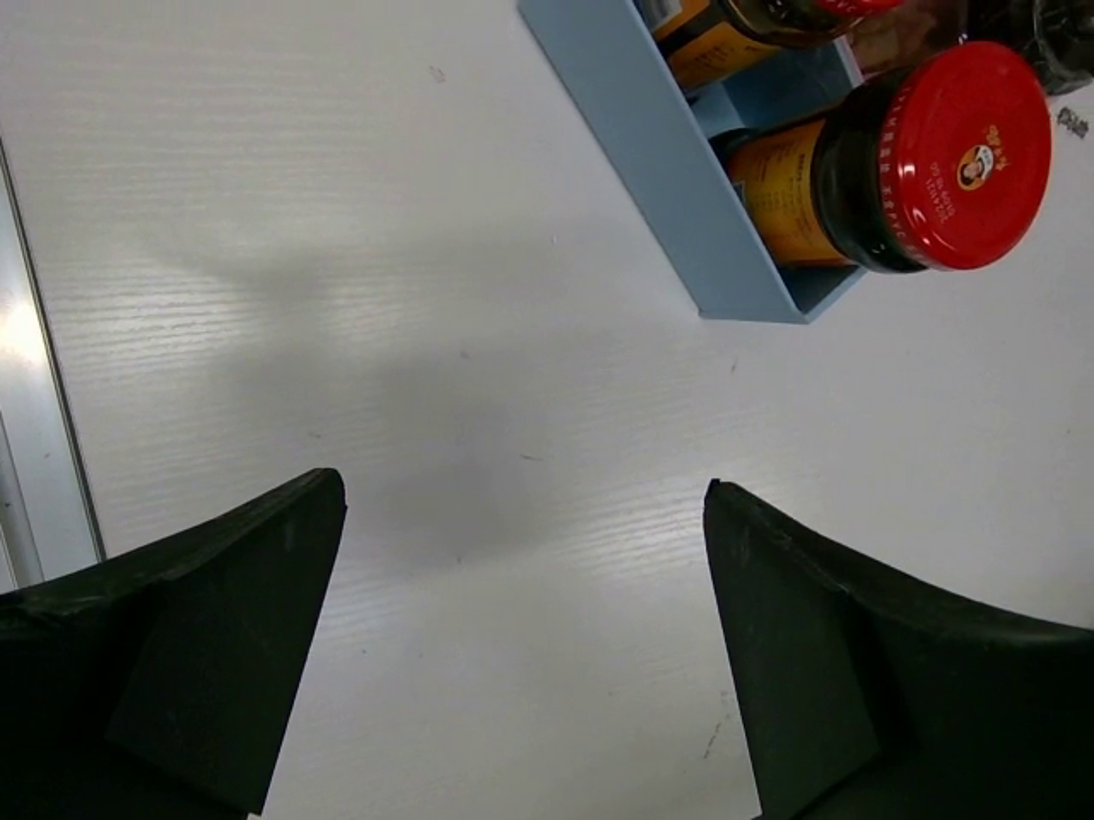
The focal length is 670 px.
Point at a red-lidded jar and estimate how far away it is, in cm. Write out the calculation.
Location: (920, 175)
Edges: (865, 85), (934, 267)
Span in pixels = sqrt((934 - 865)^2 + (267 - 85)^2) = 195 px
Physical span ≈ 6.0 cm
Distance = focal length * physical span / span in pixels = 670 * 6.0 / 195 = 20.6 cm
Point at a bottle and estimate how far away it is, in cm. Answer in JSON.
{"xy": [708, 38], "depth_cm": 21.7}
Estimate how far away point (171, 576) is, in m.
0.09
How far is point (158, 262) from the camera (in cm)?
24.6
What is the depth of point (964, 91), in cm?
19.2
